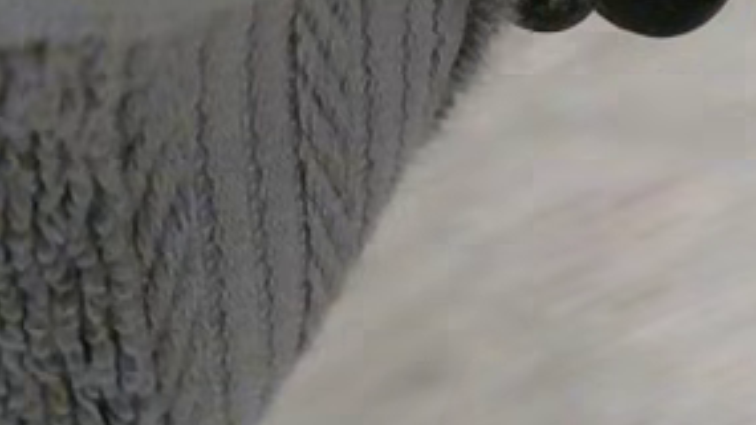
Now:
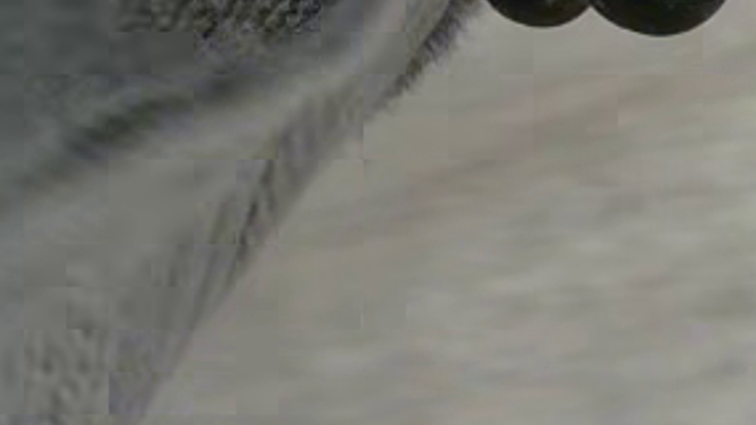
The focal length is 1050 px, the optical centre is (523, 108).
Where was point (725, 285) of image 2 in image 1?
[385, 374]
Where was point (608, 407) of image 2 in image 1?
out of view
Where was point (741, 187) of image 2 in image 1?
[381, 266]
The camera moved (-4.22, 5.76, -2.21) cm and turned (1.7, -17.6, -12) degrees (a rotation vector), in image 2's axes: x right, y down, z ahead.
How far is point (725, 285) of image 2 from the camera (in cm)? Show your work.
Same point in image 1: (385, 374)
Lens distortion: small
Without the rotation = (385, 374) rotated by (-1.7, 17.6, 12) degrees = (652, 406)
Parallax in y = 406 − 285 = 121 px
Pixels from centre = 406 − 108 = 298 px
Depth = (focal length × move down − pixels from centre × move ahead) / parallax = (1050 × 5.76 − 298 × (-2.21)) / 121 = (6048 − (-658.58)) / 121 = 6706.58 / 121 = 55.4 cm
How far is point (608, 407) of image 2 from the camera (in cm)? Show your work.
Same point in image 1: out of view, so can't triangulate
Estimated depth ≈ 53.4 cm
